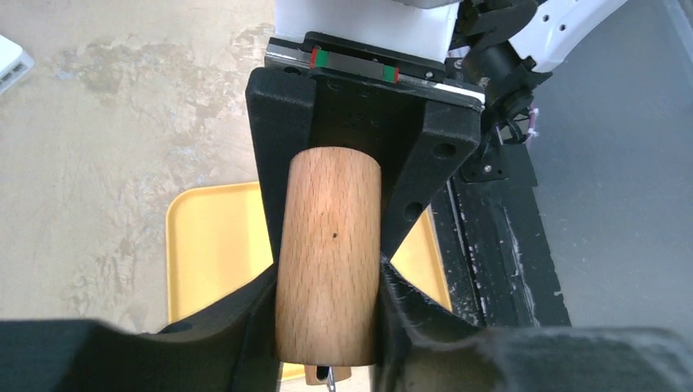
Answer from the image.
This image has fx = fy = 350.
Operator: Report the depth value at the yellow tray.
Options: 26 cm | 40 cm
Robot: 40 cm
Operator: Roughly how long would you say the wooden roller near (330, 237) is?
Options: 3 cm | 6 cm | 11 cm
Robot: 6 cm
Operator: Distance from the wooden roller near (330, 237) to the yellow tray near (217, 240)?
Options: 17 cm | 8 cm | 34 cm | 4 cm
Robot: 34 cm
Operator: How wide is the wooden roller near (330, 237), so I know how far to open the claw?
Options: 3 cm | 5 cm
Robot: 3 cm
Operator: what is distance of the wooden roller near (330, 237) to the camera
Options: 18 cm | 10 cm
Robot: 10 cm
